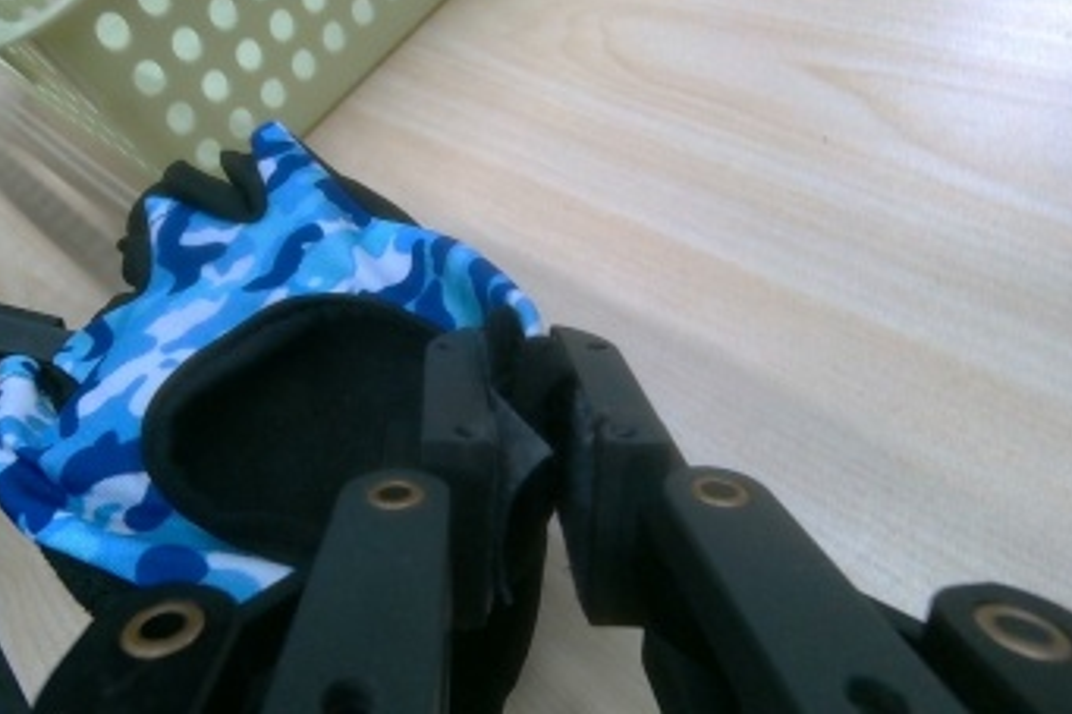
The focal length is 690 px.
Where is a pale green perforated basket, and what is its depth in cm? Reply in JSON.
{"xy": [180, 48], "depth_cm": 20.0}
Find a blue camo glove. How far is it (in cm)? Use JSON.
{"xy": [171, 470], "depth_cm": 8.6}
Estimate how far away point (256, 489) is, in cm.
9.1
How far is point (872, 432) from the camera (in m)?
0.139
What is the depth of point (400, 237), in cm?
10.2
